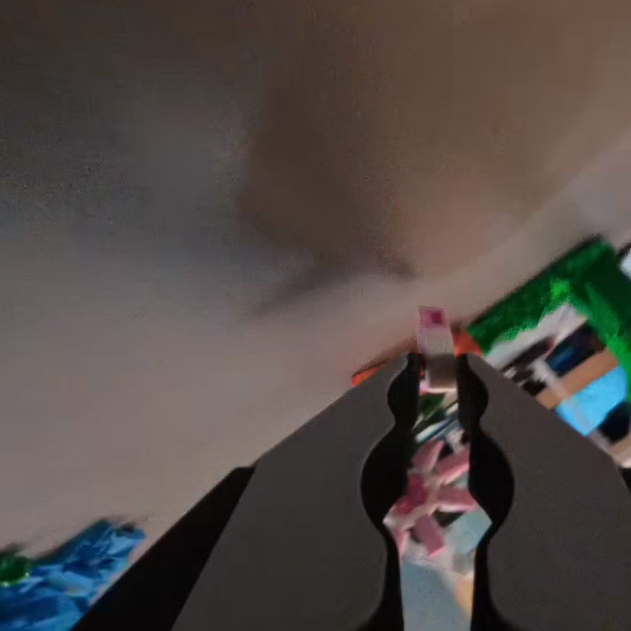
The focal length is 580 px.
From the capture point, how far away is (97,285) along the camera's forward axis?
0.264 feet

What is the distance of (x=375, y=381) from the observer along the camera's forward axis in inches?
4.64

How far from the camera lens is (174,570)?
0.079 m

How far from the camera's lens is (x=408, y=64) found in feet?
0.252

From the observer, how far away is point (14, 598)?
16.9cm

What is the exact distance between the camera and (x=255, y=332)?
0.121 metres

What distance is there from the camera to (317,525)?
0.083m

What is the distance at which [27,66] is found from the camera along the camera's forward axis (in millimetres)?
53

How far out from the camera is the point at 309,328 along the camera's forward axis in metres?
0.136
